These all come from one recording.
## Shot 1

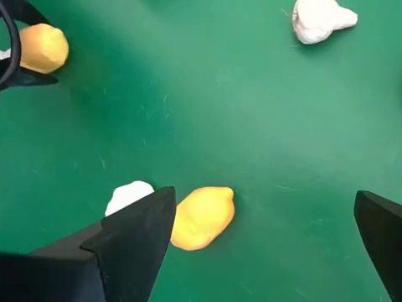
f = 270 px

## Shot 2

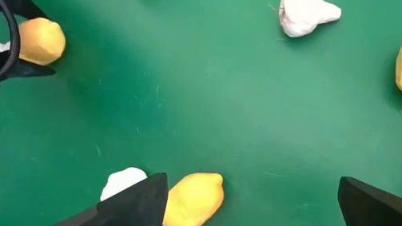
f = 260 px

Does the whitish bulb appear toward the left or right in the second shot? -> Right
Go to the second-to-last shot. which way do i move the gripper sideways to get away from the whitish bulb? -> Left
